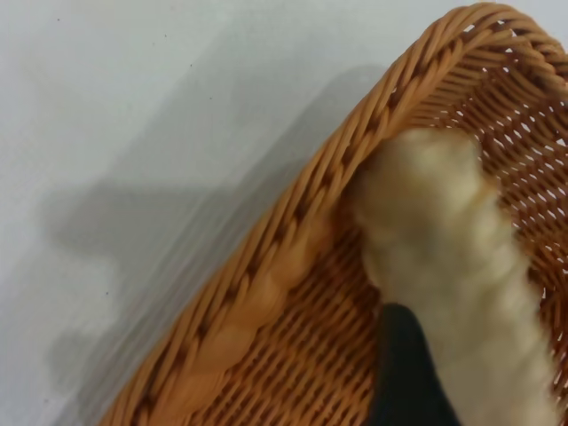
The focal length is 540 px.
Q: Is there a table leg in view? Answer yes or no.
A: No.
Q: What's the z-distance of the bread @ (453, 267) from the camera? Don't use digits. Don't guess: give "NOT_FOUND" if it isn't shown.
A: Nine inches.
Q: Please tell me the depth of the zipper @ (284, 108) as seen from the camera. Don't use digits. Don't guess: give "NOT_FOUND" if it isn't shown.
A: NOT_FOUND
